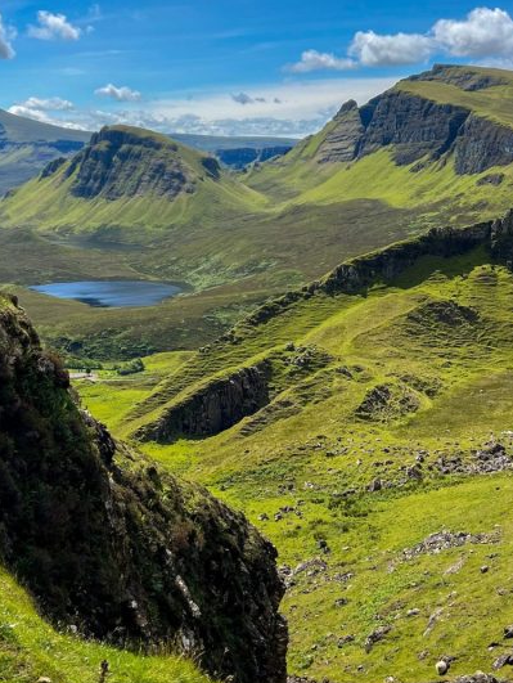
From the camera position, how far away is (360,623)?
66149mm

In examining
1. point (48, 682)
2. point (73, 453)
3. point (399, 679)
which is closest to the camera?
point (48, 682)

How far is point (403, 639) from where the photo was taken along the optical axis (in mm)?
58141

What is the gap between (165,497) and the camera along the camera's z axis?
127 feet

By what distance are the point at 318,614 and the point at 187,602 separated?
43.8 m

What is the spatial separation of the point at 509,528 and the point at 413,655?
25.4 meters

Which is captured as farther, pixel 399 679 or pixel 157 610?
pixel 399 679

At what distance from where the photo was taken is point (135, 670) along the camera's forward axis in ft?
49.5

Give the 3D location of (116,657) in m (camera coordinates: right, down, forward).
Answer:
(-3.27, 7.37, 15.56)

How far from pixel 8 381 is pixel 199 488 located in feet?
62.3

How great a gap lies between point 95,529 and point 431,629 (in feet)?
127

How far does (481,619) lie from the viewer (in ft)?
181

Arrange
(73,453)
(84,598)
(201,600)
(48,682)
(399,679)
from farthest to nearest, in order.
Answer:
1. (399,679)
2. (201,600)
3. (73,453)
4. (84,598)
5. (48,682)

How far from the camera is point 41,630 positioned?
51.8 ft

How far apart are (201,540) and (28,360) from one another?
14.8 meters

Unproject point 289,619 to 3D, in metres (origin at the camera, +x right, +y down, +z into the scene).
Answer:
(3.32, 29.59, 73.69)

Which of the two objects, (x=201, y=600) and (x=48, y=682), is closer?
(x=48, y=682)

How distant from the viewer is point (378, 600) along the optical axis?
69591mm

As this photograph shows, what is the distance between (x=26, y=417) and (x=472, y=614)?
139ft

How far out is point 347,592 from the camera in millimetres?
75855

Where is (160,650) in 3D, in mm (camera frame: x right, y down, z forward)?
(-2756, 8770, 19144)

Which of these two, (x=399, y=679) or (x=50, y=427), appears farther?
(x=399, y=679)

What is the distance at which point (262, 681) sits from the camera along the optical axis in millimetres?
35307
